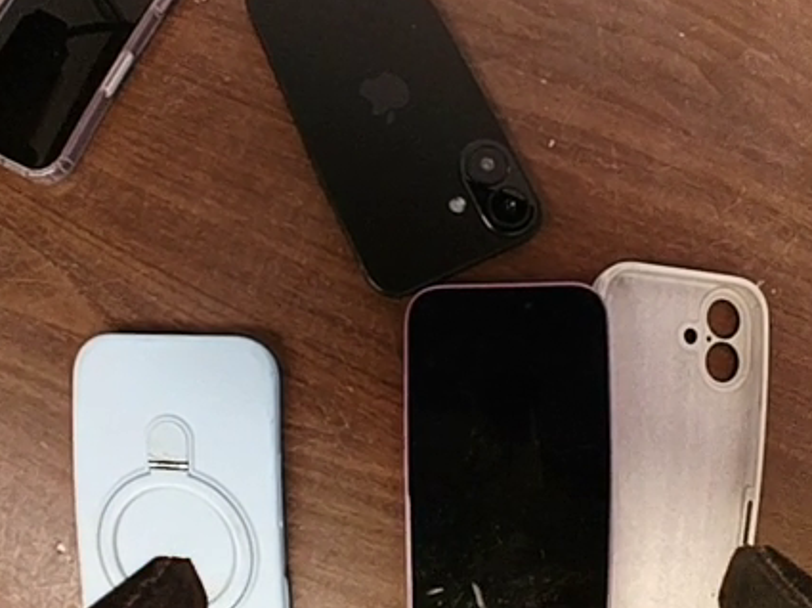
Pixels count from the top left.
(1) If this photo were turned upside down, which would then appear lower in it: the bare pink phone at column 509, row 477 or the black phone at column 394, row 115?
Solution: the black phone
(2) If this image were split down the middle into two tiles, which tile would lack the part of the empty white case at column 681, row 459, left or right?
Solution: left
